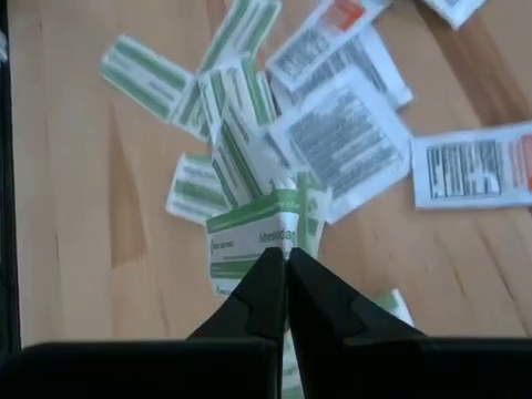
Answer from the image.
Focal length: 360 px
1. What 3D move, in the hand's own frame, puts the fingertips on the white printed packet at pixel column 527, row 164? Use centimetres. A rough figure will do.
9 cm right, then 2 cm up, then 3 cm forward
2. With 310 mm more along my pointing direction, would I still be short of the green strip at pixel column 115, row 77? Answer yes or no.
no
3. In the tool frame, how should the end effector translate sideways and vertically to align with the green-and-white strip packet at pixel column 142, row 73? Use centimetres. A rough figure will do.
9 cm left, then 5 cm up
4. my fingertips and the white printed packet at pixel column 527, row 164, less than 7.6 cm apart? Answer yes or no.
no
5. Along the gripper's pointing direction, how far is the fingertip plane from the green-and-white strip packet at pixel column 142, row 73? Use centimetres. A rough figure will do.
~16 cm
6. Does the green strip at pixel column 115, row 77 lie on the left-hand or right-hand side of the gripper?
left
